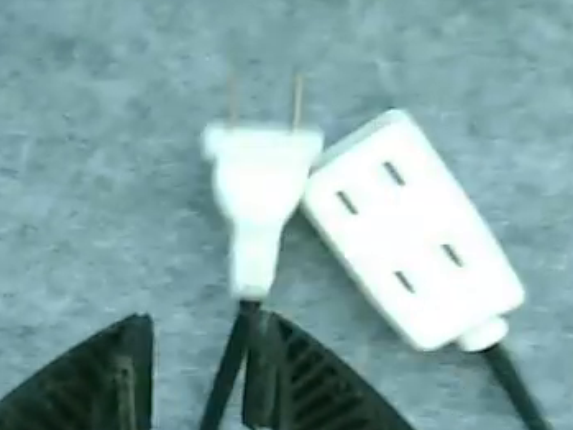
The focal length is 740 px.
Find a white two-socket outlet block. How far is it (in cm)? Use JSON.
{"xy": [386, 204], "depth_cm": 17.3}
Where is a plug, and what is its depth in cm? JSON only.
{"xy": [261, 163], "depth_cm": 17.5}
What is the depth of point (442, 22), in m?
0.165
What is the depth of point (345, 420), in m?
0.103
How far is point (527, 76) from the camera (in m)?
0.165
